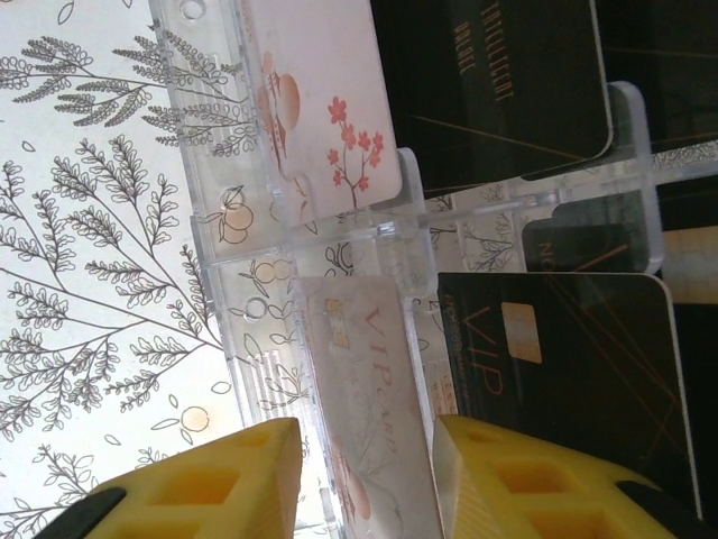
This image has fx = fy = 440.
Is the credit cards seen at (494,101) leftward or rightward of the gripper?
right
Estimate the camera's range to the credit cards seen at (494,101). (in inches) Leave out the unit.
2.7
